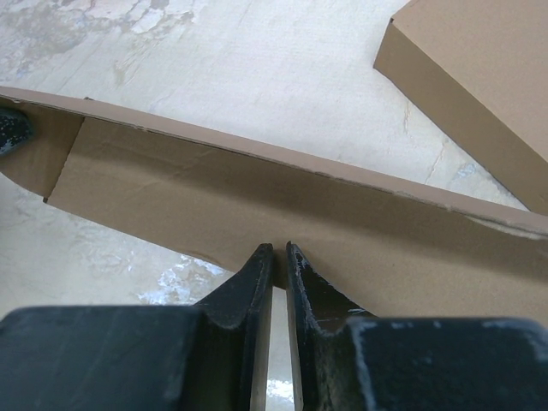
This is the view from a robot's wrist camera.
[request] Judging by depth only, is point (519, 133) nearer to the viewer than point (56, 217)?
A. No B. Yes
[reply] B.
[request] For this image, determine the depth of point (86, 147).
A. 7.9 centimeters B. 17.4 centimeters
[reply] B.
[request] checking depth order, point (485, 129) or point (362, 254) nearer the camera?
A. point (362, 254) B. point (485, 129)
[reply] A.
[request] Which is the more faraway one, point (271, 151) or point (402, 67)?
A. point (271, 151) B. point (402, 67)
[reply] B.
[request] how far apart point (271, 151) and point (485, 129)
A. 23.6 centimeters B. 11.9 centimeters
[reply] A.
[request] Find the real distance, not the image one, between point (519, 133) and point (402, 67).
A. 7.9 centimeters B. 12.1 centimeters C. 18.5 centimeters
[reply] B.
